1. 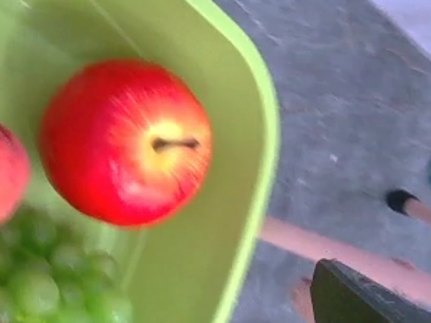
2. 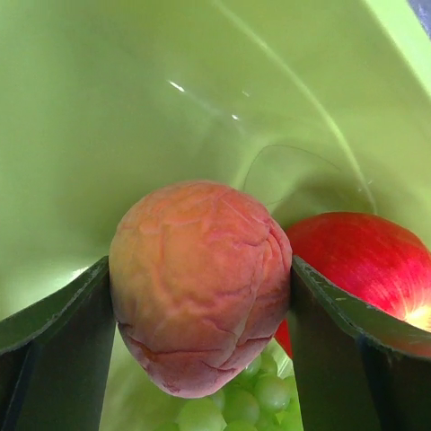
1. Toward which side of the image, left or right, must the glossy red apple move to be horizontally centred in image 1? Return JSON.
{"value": "right"}
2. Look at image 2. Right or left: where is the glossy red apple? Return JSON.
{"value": "right"}
